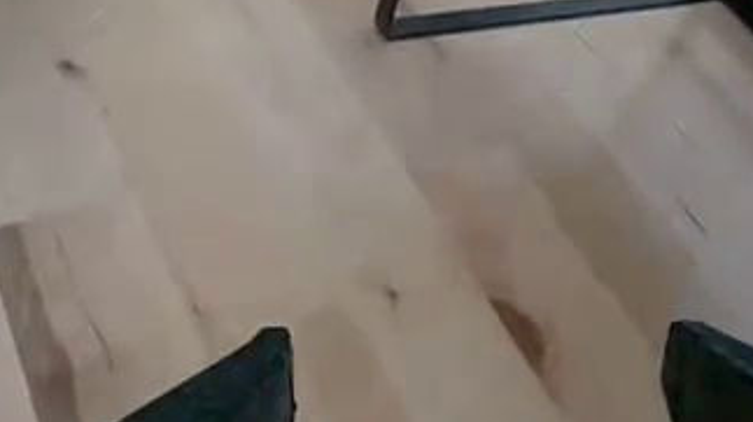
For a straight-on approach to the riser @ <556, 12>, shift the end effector 56 millimetres right and 24 millimetres up.
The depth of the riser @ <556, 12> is 352 millimetres.
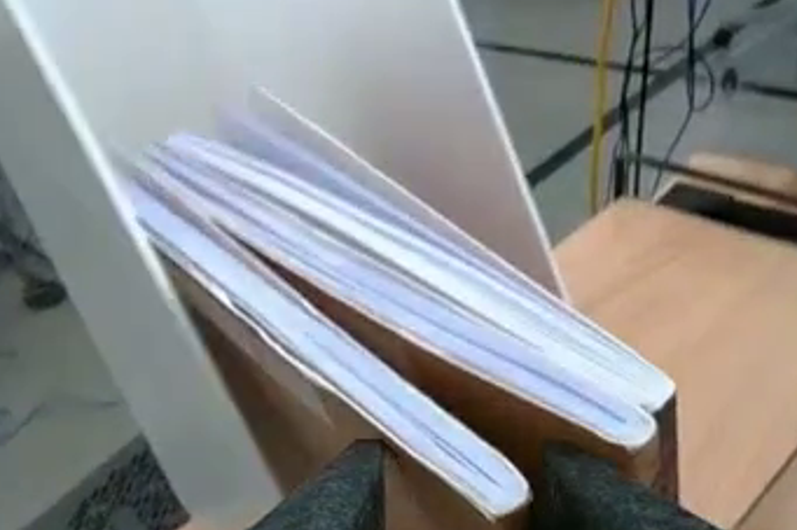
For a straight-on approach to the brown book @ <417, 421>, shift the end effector 8 millimetres left and 8 millimetres up.
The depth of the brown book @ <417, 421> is 107 millimetres.
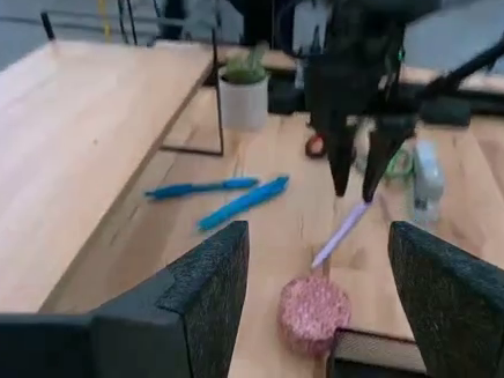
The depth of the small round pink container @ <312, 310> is 309 millimetres.
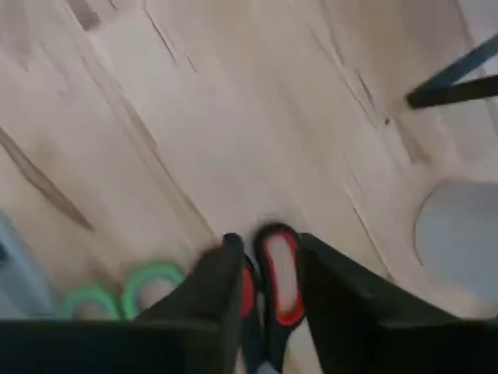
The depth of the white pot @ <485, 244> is 189 millimetres.
